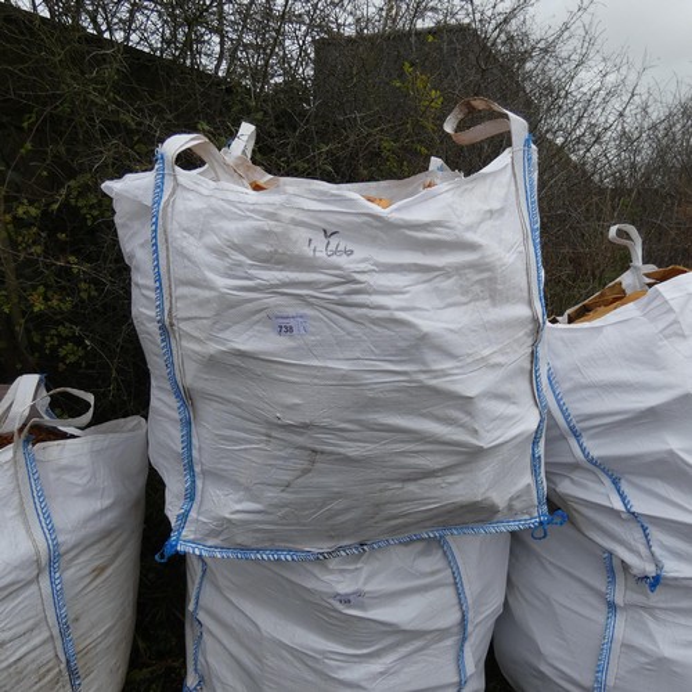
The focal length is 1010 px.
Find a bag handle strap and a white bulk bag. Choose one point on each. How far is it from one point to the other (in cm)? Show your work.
Bag handle strap: pixel (54, 421), depth ≈ 267.6 cm
White bulk bag: pixel (341, 352), depth ≈ 221.2 cm
Difference across the image ≈ 78.7 cm
Depth difference = 267.6 - 221.2 = 46.4 cm
Distance = √(difference across the image² + depth difference²) = √(78.7² + 46.4²) = 91.4 cm
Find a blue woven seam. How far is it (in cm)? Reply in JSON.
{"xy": [170, 367], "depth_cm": 231.4}
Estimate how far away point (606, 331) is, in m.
2.63
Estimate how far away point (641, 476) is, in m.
2.60
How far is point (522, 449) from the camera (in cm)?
246.1
